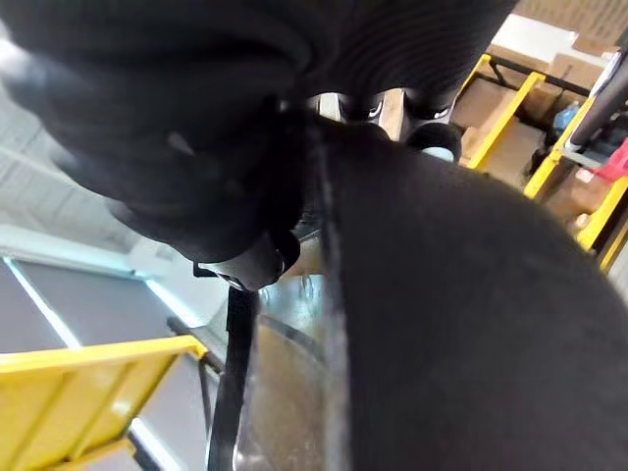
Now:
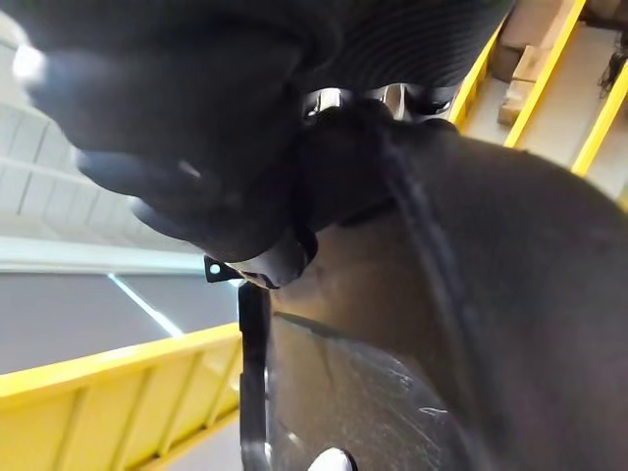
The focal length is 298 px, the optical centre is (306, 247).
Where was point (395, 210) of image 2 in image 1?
moved
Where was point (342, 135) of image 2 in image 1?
moved
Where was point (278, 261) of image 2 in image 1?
on the gripper
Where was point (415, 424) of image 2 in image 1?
out of view
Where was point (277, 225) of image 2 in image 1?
on the gripper
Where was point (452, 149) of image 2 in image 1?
on the gripper
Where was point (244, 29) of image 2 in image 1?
on the gripper
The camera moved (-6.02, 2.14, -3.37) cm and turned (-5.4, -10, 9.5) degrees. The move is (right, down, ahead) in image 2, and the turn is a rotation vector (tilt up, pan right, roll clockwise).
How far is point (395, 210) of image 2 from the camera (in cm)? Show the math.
Same point in image 1: it moved, so can't triangulate
Depth: about 6.1 cm
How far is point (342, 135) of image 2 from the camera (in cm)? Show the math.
Same point in image 1: it moved, so can't triangulate
Depth: about 7.1 cm
